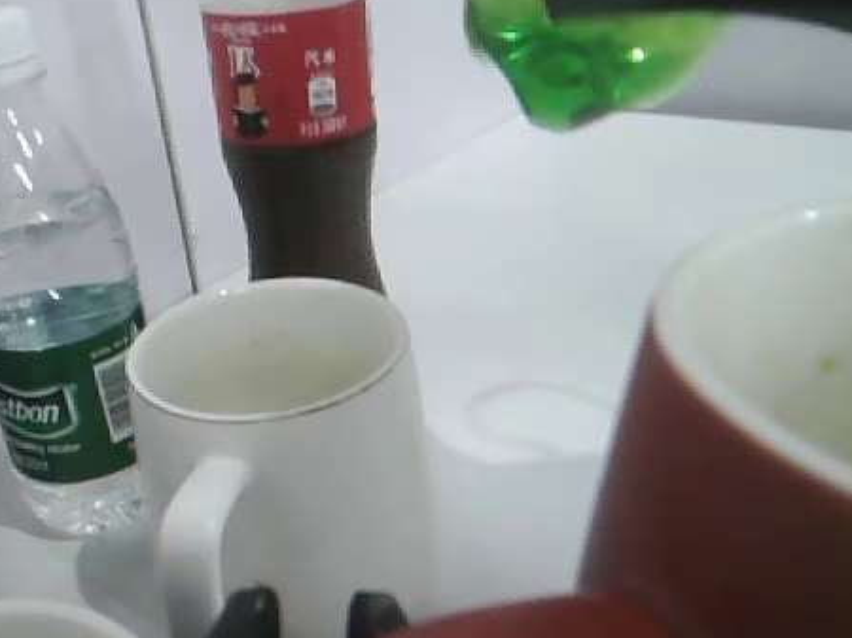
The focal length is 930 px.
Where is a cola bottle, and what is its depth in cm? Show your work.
Position in the image: (286, 44)
Edges: (221, 143), (376, 134)
Span in pixels = sqrt((376 - 221)**2 + (143 - 134)**2) = 155 px
Real span ~ 5.5 cm
Distance = focal length * real span / span in pixels = 930 * 5.5 / 155 = 33.0 cm
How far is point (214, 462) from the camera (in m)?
0.223
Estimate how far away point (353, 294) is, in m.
0.271
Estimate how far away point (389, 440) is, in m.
0.238
